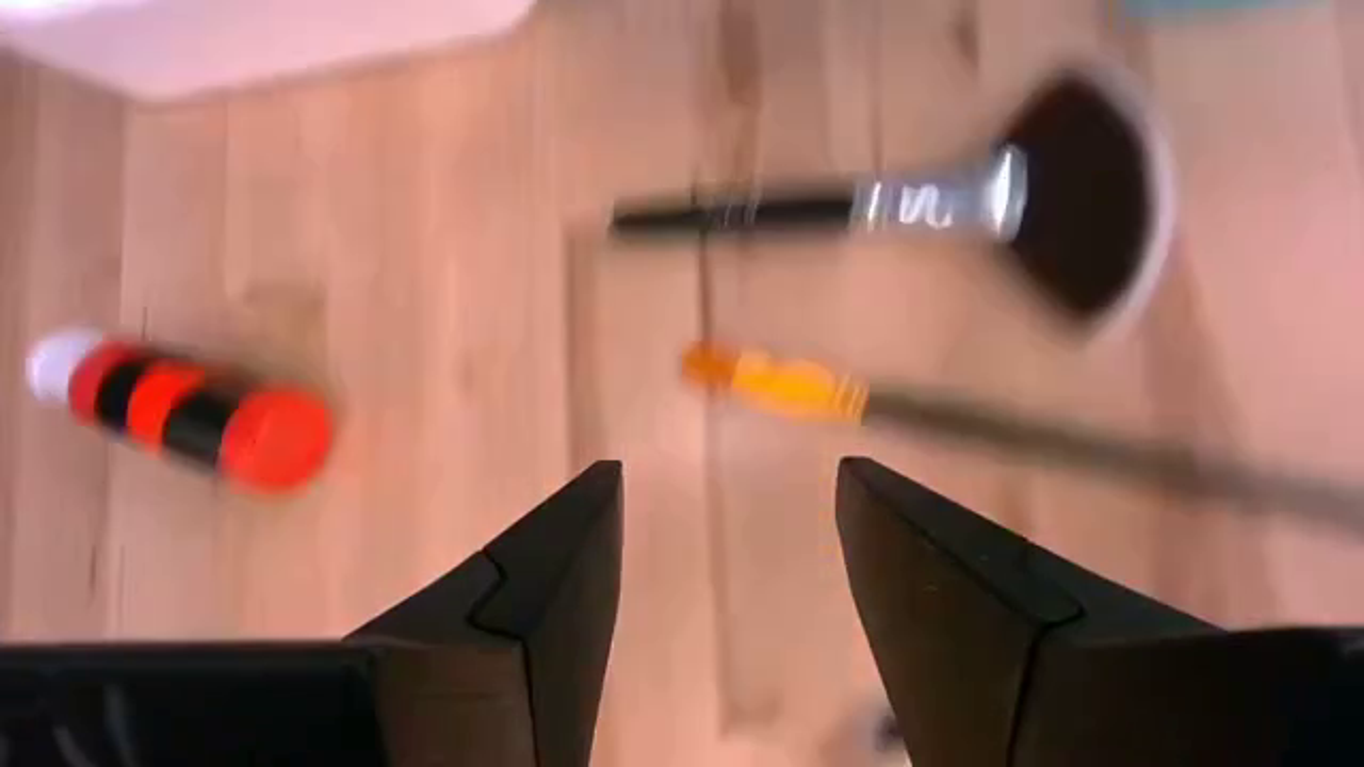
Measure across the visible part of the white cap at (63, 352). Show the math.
Actual span ≈ 2.7 cm
Edge pixels: (37, 398), (78, 328)
Apparent span = sqrt((78 - 37)^2 + (398 - 328)^2) = 81 px
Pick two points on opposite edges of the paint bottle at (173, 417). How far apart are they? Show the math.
Actual span ≈ 3.0 cm
Edge pixels: (163, 453), (191, 361)
Apparent span = sqrt((191 - 163)^2 + (453 - 361)^2) = 96 px
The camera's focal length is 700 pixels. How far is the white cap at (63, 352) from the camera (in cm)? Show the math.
Distance = focal length * actual span / apparent span = 700 * 2.7 / 81 = 23.3 cm
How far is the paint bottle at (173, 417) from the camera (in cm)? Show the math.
Distance = focal length * actual span / apparent span = 700 * 3.0 / 96 = 21.9 cm
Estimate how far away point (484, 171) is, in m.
0.232
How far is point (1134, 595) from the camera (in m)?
0.067
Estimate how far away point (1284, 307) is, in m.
0.179
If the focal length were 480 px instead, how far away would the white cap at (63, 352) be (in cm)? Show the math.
Distance = focal length * actual span / apparent span = 480 * 2.7 / 81 = 16.0 cm
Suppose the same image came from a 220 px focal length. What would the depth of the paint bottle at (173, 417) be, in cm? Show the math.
Distance = focal length * actual span / apparent span = 220 * 3.0 / 96 = 6.9 cm
